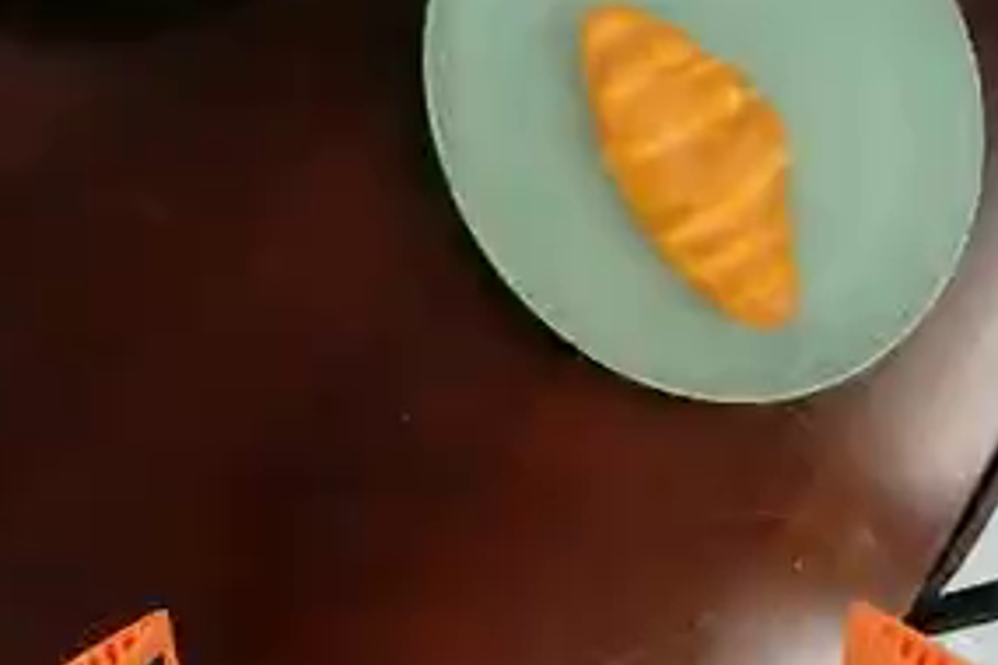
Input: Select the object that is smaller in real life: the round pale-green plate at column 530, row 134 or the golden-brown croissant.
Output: The golden-brown croissant
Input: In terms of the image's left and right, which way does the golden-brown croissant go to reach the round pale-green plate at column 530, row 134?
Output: Left
